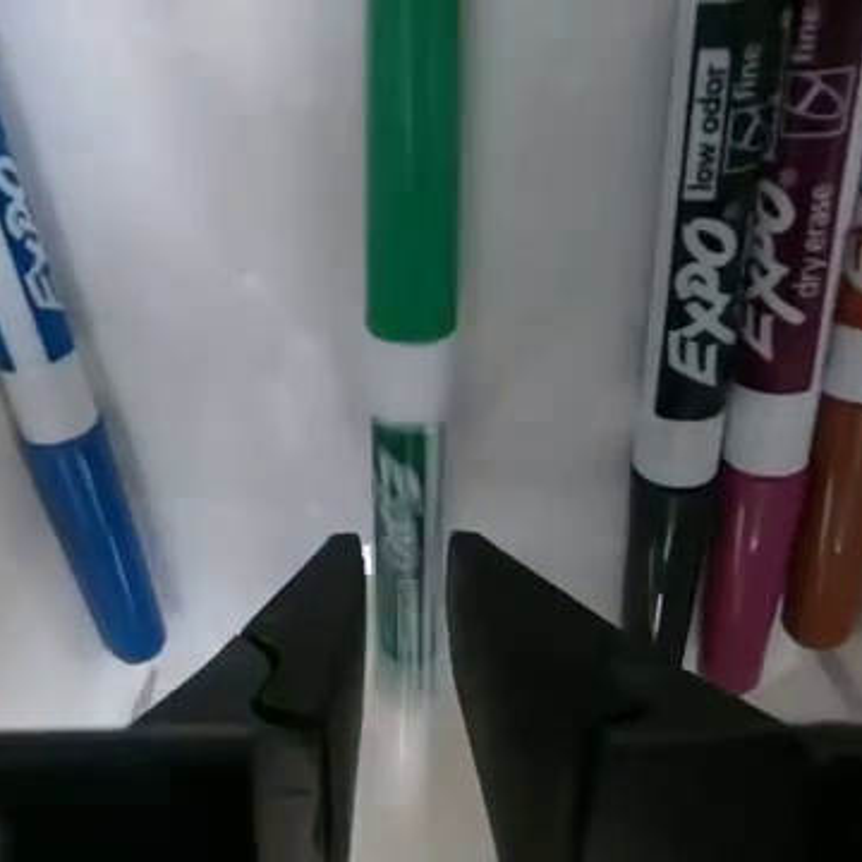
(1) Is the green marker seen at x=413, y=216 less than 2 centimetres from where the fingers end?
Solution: no
